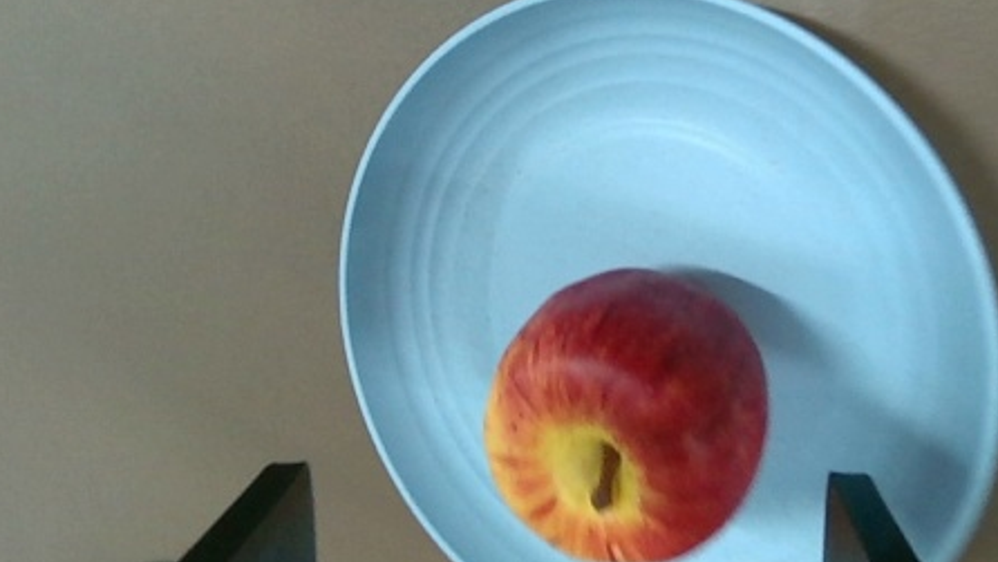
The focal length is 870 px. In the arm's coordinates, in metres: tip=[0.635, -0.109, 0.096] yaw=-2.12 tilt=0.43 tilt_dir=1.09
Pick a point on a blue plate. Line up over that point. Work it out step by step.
Blue plate: at (576, 162)
Where the gripper would land: (645, 449)
Error right in the image ≈ -0.047 m
Error up in the image ≈ 0.059 m
Image right, in the arm's axes = (cos(yaw), sin(yaw)) = (cos(-2.12), sin(-2.12)) = (-0.522, -0.853)
Image up, in the arm's axes = (-sin(yaw), cos(yaw)) = (0.853, -0.522)
Move = error right · image right + error up · image up = -0.047 · (-0.522, -0.853) + 0.059 · (0.853, -0.522) = (0.075, 0.009) m
New position = tip + move = (0.635, -0.109) + (0.075, 0.009) = (0.710, -0.100) m
Distance to move = √(0.075² + 0.009²) = 0.076 m
Lined up before the move (within 0.02 m)? 0.076 ≥ 0.02, so no
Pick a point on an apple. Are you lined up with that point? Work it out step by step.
Apple: at (625, 413)
Where the gripper would land: (645, 449)
Error right in the image ≈ -0.005 m
Error up in the image ≈ 0.008 m
Image right, in the arm's axes = (cos(yaw), sin(yaw)) = (cos(-2.12), sin(-2.12)) = (-0.522, -0.853)
Image up, in the arm's axes = (-sin(yaw), cos(yaw)) = (0.853, -0.522)
Move = error right · image right + error up · image up = -0.005 · (-0.522, -0.853) + 0.008 · (0.853, -0.522) = (0.009, 0.000) m
New position = tip + move = (0.635, -0.109) + (0.009, 0.000) = (0.644, -0.109) m
Distance to move = √(0.009² + 0.000²) = 0.009 m
Lined up (within 0.02 m)? 0.009 < 0.02, so yes
